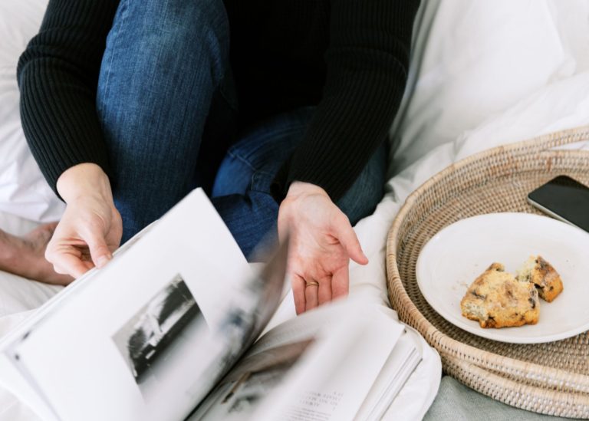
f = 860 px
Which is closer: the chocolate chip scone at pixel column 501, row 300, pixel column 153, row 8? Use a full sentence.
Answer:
Between the chocolate chip scone at pixel column 501, row 300 and pixel column 153, row 8, the one that comes first in depth is the chocolate chip scone at pixel column 501, row 300.
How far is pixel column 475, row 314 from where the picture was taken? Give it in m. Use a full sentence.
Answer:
Pixel column 475, row 314 appears at a camera distance of 1.045 meters.
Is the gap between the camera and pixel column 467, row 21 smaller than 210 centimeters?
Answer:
Yes.
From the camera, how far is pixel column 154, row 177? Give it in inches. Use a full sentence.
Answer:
Pixel column 154, row 177 lies at roughly 48.6 inches from the camera.
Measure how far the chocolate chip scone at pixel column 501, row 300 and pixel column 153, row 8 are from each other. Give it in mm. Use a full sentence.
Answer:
The chocolate chip scone at pixel column 501, row 300 and pixel column 153, row 8 are 620 millimeters apart.
